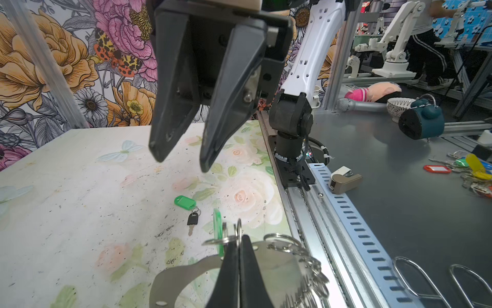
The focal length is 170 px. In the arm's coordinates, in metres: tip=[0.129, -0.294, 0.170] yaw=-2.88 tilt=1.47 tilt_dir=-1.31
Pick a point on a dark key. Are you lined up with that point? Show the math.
Dark key: at (192, 218)
Going straight down, the gripper lands: below the image
Gap right in the image ~ -0.090 m
Gap up in the image ~ 0.147 m
Image right, in the arm's axes = (cos(yaw), sin(yaw)) = (cos(-2.88), sin(-2.88)) = (-0.966, -0.259)
Image up, in the arm's axes = (-sin(yaw), cos(yaw)) = (0.259, -0.966)
Move = gap right * image right + gap up * image up = -0.090 * (-0.966, -0.259) + 0.147 * (0.259, -0.966) = (0.125, -0.119) m
New position = tip + move = (0.129, -0.294) + (0.125, -0.119) = (0.254, -0.413) m
Distance to move = sqrt(0.125**2 + (-0.119)**2) = 0.173 m
Lined up (within 0.02 m)? 0.173 >= 0.02, so no
